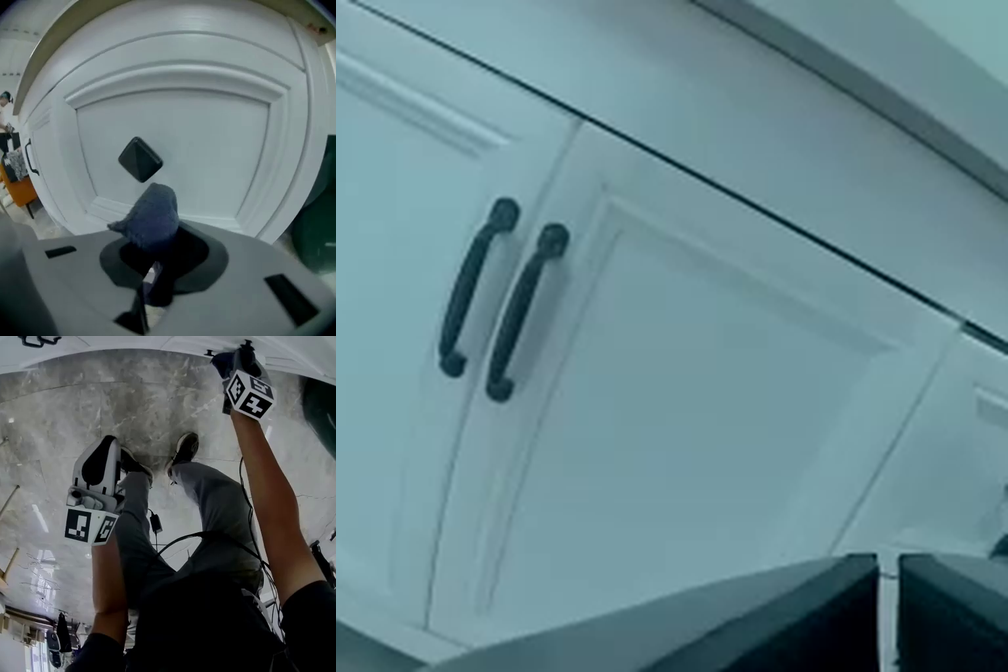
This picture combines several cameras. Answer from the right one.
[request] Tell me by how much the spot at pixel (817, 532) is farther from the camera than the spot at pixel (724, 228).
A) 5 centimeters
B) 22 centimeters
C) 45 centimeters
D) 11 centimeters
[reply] A
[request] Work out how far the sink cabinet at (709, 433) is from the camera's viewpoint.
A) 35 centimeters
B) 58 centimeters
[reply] A
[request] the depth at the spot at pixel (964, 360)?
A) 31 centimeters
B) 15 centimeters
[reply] A
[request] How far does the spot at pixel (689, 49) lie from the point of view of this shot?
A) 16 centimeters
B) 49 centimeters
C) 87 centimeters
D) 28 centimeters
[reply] D
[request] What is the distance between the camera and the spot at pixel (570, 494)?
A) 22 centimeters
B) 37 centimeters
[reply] B
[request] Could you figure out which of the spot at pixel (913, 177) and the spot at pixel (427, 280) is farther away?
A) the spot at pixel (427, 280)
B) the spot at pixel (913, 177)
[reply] A
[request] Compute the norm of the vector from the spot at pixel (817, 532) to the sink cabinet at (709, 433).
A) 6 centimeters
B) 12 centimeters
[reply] B
